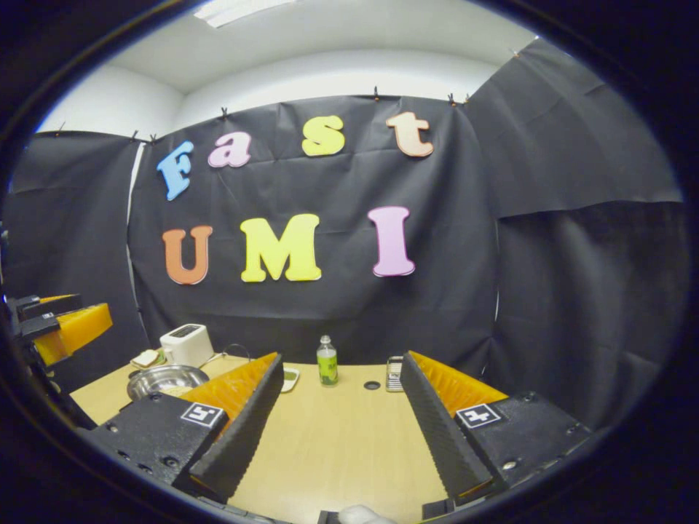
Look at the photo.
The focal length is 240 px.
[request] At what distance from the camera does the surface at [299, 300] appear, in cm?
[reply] Maybe 93.4 cm.
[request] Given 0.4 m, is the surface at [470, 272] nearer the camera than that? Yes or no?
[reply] no
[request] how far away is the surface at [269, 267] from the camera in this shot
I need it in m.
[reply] Close to 0.943 m.
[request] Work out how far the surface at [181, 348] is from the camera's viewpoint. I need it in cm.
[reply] The camera is 61.7 cm from the surface at [181, 348].
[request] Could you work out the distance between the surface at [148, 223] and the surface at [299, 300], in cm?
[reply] Close to 101.1 cm.
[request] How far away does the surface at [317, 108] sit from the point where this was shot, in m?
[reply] The depth is 0.946 m.
